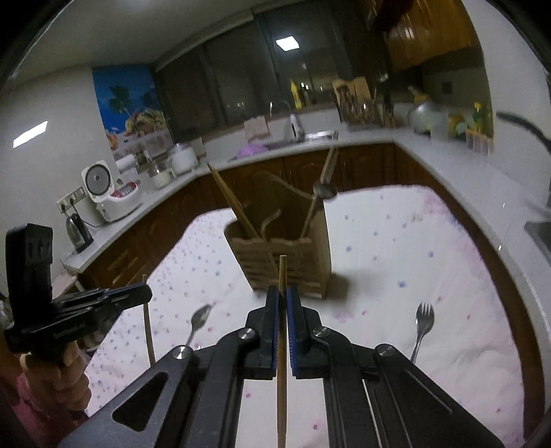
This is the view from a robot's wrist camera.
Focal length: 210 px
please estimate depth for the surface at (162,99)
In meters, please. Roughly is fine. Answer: Approximately 1.8m
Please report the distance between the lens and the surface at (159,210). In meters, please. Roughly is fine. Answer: Approximately 1.2m
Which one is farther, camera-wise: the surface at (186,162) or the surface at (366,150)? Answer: The surface at (186,162)
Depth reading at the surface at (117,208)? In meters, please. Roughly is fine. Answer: Approximately 1.0m
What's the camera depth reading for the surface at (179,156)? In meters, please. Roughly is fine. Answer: Approximately 1.6m
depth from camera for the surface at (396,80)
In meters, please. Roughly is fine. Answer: Approximately 1.3m
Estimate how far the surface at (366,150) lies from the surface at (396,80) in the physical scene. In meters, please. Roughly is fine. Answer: Approximately 1.0m
